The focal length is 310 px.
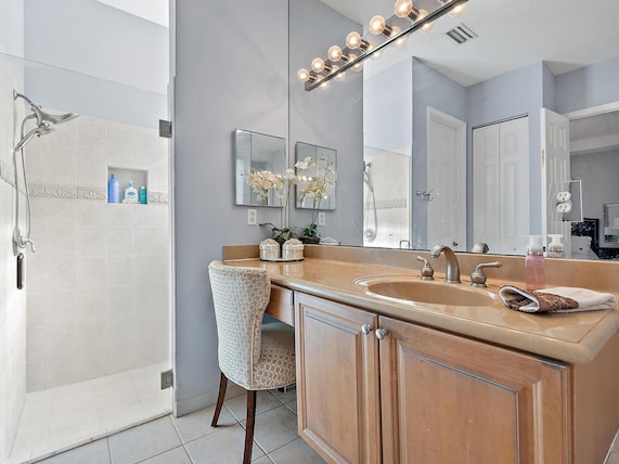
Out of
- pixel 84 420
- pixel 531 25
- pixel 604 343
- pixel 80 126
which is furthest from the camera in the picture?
pixel 80 126

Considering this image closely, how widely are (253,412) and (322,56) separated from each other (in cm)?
217

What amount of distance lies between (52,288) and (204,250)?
121 cm

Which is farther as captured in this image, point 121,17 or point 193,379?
point 121,17

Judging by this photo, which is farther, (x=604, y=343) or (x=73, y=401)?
(x=73, y=401)

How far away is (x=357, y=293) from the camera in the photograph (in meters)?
1.01

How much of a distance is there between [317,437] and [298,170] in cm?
157

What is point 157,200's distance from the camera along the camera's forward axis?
2.43 meters

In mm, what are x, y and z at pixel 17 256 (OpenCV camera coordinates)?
(-1595, 133, 1616)

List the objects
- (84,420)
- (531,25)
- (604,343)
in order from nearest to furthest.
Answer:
(604,343), (531,25), (84,420)

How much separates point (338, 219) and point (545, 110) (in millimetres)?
1172

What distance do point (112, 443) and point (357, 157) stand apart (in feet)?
6.64

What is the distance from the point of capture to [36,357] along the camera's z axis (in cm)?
195

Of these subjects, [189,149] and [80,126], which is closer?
[189,149]

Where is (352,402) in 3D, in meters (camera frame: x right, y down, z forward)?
(0.14, 0.56, 1.02)

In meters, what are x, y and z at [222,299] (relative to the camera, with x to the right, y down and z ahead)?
(-0.39, 0.30, 1.37)

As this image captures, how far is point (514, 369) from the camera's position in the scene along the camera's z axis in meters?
0.67

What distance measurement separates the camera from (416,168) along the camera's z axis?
1593 mm

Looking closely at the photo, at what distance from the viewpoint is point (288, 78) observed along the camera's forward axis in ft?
7.14

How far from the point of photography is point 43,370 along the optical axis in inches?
77.7

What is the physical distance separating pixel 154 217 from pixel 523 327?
246cm

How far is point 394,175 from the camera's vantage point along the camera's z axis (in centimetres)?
173

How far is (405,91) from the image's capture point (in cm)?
169
